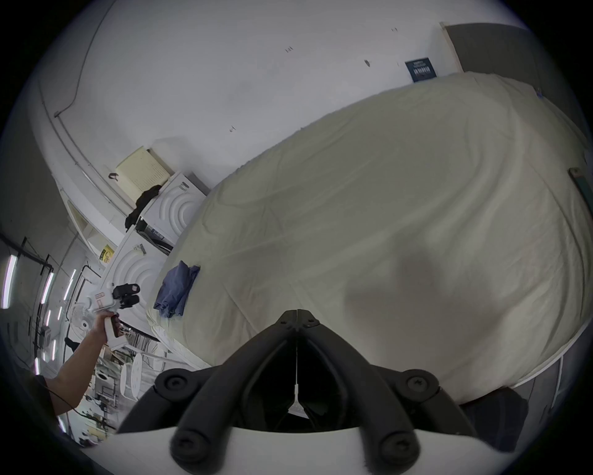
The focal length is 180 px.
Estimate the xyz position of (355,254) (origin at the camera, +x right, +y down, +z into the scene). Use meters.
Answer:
(0.080, 0.022, 0.227)

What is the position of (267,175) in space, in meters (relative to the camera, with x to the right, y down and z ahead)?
(-0.115, -0.242, 0.645)

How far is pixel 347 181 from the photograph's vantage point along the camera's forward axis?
329 mm

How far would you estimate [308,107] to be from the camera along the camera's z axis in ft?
2.884

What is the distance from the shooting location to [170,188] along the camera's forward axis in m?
1.135

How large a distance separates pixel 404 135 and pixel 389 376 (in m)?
0.444

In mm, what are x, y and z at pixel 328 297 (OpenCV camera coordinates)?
(41, 76, 213)

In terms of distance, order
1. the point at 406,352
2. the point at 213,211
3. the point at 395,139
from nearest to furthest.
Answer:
the point at 406,352, the point at 395,139, the point at 213,211

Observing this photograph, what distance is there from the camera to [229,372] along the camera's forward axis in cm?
4.9

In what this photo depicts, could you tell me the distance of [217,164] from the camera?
1.306 m

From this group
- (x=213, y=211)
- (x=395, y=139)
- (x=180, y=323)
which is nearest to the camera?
(x=395, y=139)

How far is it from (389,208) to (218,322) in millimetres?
367

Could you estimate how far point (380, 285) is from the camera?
0.598 ft

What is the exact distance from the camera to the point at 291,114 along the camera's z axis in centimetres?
92.9

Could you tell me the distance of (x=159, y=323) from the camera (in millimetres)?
479

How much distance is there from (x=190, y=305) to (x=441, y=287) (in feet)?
1.745

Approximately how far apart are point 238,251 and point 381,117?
586mm

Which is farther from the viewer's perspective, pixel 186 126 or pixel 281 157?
pixel 186 126

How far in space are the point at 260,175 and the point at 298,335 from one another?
0.697 metres

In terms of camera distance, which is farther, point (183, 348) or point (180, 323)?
point (180, 323)

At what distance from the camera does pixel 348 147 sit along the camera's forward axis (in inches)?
16.32

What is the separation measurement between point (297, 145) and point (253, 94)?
59.6cm

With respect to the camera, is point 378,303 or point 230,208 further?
point 230,208
